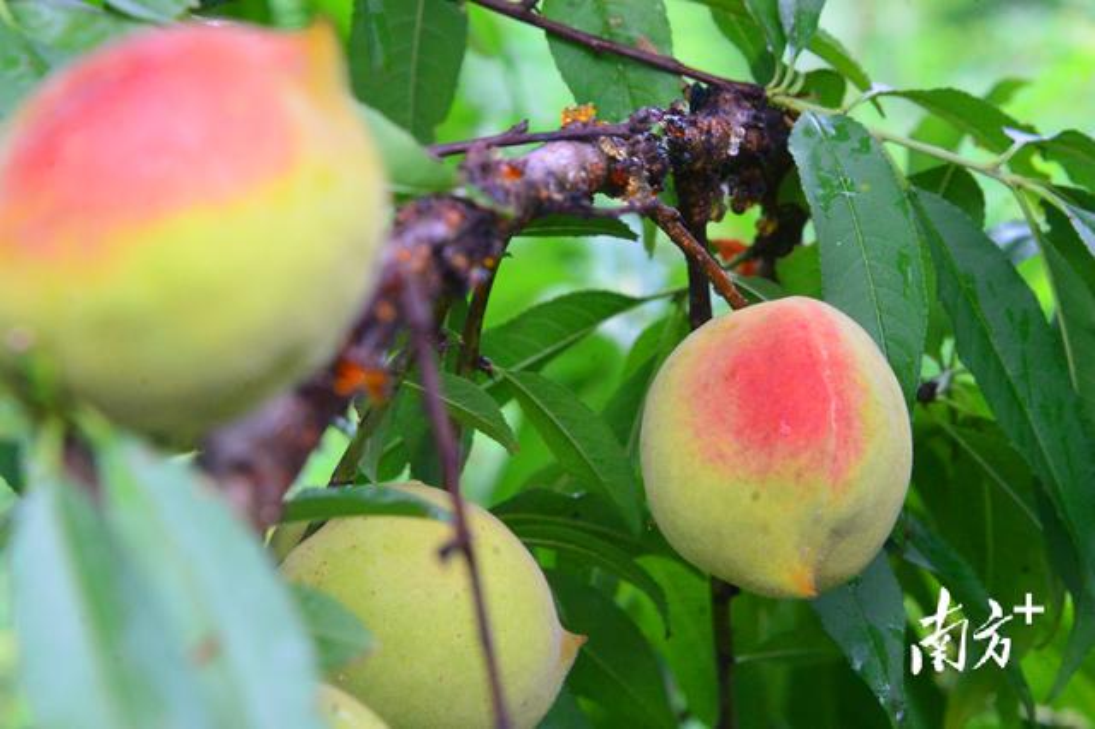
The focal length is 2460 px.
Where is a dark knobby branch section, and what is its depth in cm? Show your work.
Pixel: (478, 242)
Edge pixels: (201, 457), (760, 98)
Apparent span = sqrt((760 - 201)^2 + (457 - 98)^2) = 664 px
Physical span: about 13.8 cm
Depth = focal length * physical span / apparent span = 2460 * 13.8 / 664 = 51.1 cm
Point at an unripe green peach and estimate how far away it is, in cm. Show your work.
Pixel: (775, 447)
Edge pixels: (775, 594), (779, 300)
Apparent span = sqrt((779 - 775)^2 + (594 - 300)^2) = 294 px
Physical span: about 6.7 cm
Depth = focal length * physical span / apparent span = 2460 * 6.7 / 294 = 56.1 cm
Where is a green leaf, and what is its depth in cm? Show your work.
Pixel: (866, 237)
Edge pixels: (822, 117), (914, 391)
Apparent span = sqrt((914 - 822)^2 + (391 - 117)^2) = 289 px
Physical span: about 7.3 cm
Depth = focal length * physical span / apparent span = 2460 * 7.3 / 289 = 62.1 cm
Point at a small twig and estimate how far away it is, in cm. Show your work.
Pixel: (534, 137)
Edge pixels: (430, 148), (642, 129)
Apparent span = sqrt((642 - 430)^2 + (148 - 129)^2) = 213 px
Physical span: about 4.9 cm
Depth = focal length * physical span / apparent span = 2460 * 4.9 / 213 = 56.6 cm
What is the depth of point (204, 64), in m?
0.402
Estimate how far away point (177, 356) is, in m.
0.394
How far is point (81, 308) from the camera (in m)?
0.390
